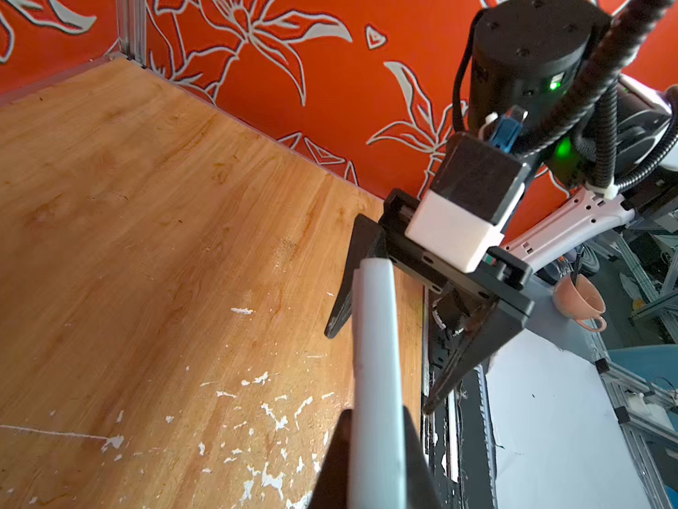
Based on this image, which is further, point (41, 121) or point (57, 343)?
point (41, 121)

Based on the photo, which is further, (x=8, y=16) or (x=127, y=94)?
(x=127, y=94)

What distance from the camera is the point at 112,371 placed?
0.36m

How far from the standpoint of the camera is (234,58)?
0.67 metres

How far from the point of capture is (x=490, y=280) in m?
0.18

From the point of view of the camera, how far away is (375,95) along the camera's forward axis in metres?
0.65

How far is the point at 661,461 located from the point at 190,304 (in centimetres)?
109.5

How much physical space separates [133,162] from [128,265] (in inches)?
7.08

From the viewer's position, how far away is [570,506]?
47.9cm

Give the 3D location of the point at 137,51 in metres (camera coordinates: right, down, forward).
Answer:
(-0.421, -0.400, 0.692)

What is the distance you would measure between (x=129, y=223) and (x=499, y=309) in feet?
1.56

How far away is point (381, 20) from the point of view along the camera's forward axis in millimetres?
564

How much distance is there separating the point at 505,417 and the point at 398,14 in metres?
0.70

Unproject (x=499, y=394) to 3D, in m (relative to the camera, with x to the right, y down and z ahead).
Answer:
(0.293, 0.237, 0.548)

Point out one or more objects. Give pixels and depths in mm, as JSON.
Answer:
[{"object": "case", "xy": [375, 339], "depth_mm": 78}]

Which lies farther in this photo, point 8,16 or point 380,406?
point 8,16

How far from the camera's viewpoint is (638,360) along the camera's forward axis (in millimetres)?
1112

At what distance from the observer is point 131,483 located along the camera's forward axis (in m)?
0.31
